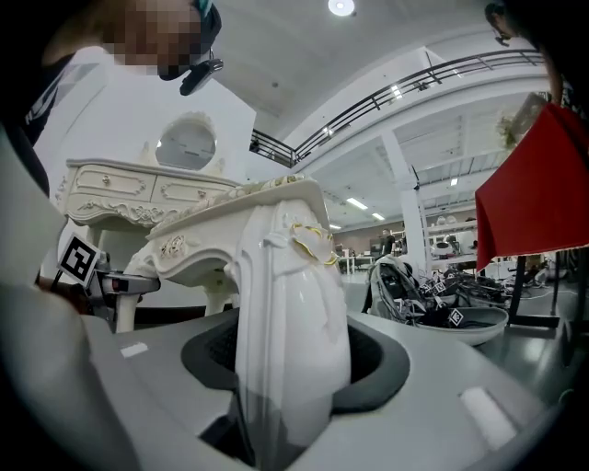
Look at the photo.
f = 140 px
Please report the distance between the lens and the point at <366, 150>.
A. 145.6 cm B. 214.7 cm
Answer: B
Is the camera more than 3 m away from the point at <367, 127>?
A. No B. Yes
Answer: A
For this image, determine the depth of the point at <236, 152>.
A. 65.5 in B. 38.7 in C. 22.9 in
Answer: B
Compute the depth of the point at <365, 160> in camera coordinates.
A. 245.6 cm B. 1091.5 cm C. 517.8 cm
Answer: A
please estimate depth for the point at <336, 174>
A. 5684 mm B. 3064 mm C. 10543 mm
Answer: B
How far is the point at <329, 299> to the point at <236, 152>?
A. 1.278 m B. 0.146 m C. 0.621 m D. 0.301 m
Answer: A
